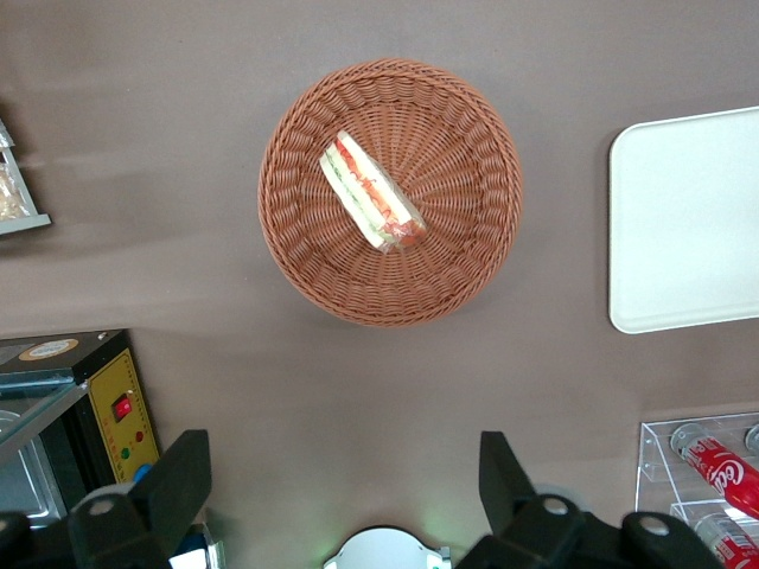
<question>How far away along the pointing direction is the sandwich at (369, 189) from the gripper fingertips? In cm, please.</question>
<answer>That'd be 32.3 centimetres.</answer>
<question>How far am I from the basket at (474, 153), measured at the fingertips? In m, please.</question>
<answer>Estimated at 0.439 metres.</answer>
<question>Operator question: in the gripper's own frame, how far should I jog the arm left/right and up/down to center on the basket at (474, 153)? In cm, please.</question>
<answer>The gripper should go 12.1 centimetres to the right and 14.7 centimetres up.</answer>
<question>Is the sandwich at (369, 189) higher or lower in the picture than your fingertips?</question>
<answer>The sandwich at (369, 189) is higher in the picture.</answer>
